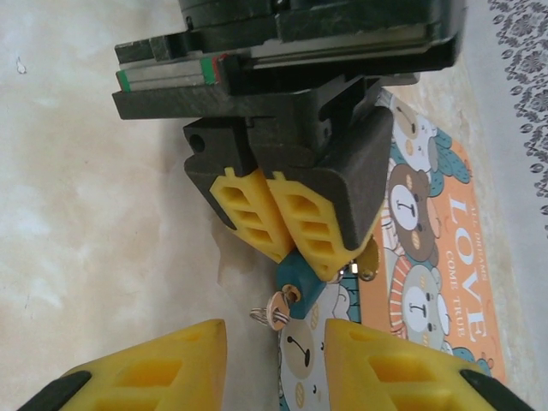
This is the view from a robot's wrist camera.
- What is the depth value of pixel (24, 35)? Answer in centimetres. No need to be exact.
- About 15 cm from the camera.
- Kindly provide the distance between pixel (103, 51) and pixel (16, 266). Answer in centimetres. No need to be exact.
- Around 11 cm.
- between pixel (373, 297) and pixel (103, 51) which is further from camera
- Looks like pixel (103, 51).
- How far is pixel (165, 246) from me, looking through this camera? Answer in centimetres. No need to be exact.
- Estimated at 17 cm.
